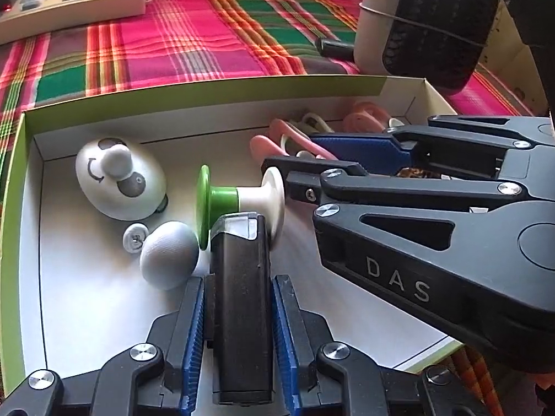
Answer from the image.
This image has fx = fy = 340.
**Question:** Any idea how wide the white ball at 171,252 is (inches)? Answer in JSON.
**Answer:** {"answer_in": 0.8}

